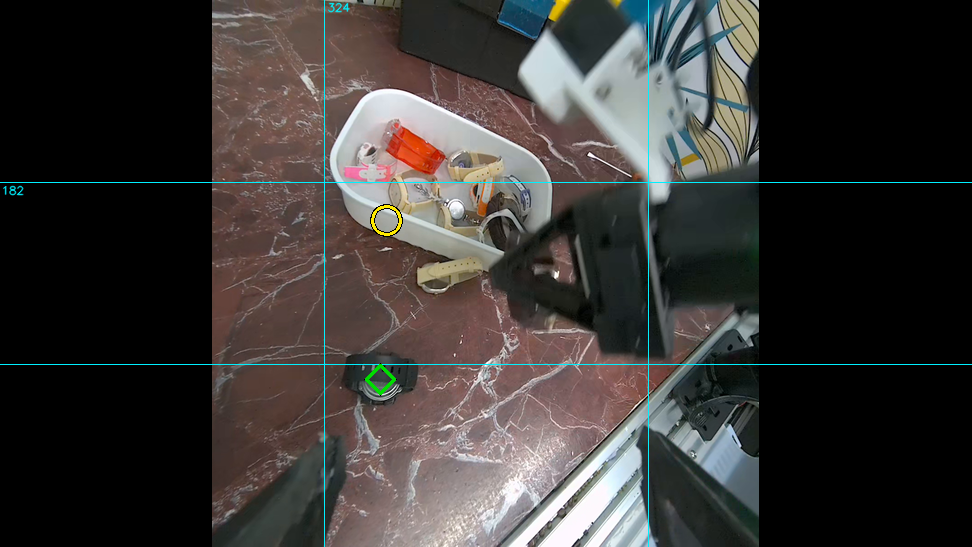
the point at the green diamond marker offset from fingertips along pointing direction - 11.6 centimeters
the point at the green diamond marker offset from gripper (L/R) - left by 8.7 centimeters
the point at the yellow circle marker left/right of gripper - left
